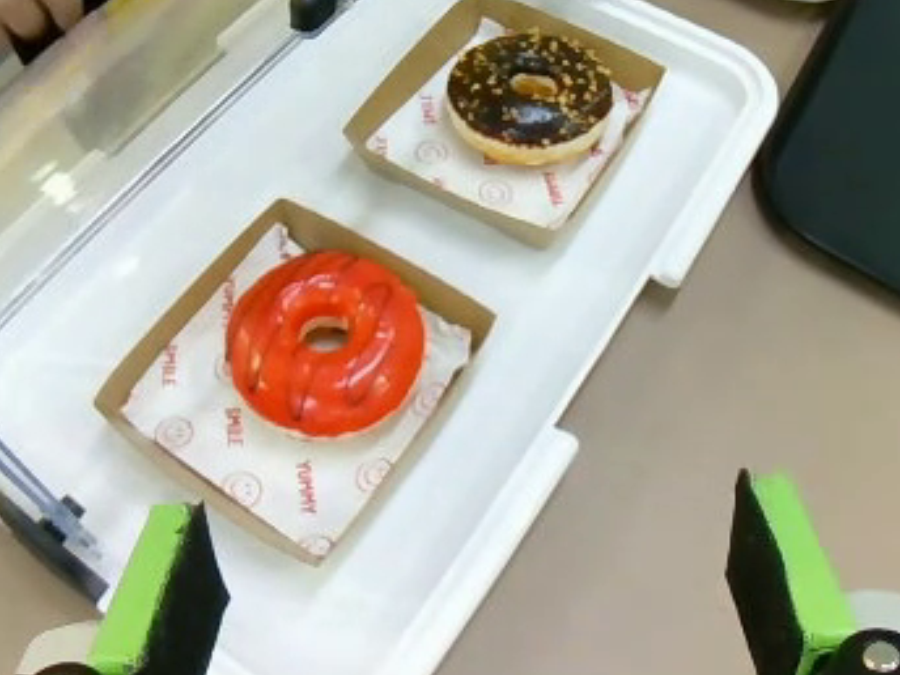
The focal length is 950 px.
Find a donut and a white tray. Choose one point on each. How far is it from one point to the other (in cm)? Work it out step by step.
Donut: at (315, 393), depth: about 40.5 cm
White tray: at (333, 644), depth: about 37.5 cm
Gap in the image plane: about 10.5 cm
Depth gap = 40.5 - 37.5 = 3.0 cm
Distance = sqrt(gap in the image plane^2 + depth gap^2) = sqrt(10.5^2 + 3.0^2) = 10.9 cm
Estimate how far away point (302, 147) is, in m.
0.535
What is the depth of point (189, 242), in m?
0.499
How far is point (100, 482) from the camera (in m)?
0.418
